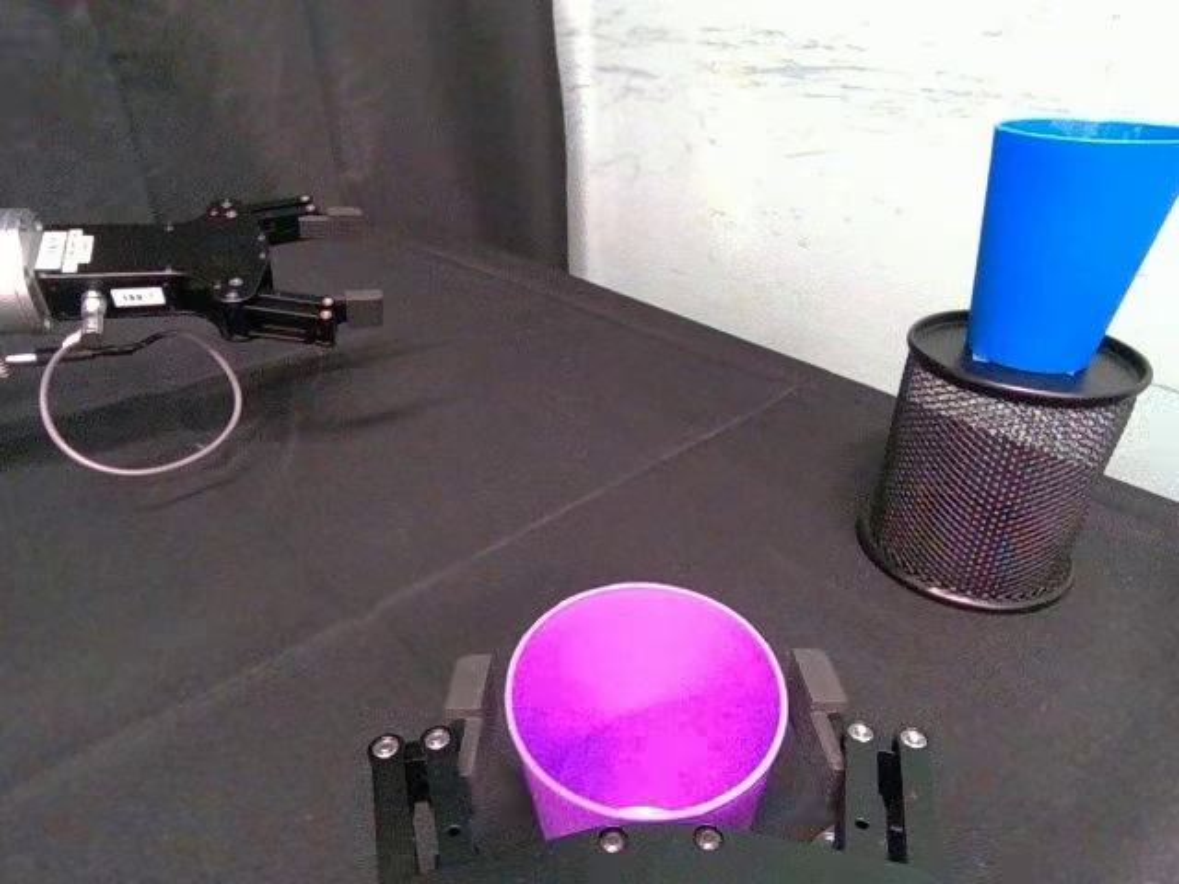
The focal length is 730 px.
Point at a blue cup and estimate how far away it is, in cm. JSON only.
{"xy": [1082, 192], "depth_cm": 22.3}
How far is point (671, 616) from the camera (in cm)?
17.0
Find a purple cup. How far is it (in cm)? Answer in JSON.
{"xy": [645, 691], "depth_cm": 17.7}
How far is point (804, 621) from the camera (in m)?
0.292
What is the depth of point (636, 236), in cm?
99.7
